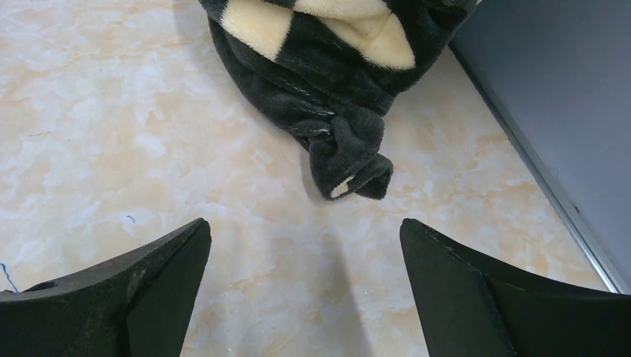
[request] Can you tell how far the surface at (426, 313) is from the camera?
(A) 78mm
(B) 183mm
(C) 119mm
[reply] C
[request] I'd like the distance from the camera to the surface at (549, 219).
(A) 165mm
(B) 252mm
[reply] B
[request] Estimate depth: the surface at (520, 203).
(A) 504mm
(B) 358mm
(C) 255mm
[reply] C
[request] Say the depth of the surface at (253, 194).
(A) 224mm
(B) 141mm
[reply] A
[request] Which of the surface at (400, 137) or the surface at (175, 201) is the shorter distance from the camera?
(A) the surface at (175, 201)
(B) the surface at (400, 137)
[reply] A
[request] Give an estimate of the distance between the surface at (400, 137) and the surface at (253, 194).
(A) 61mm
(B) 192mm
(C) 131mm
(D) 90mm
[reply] C
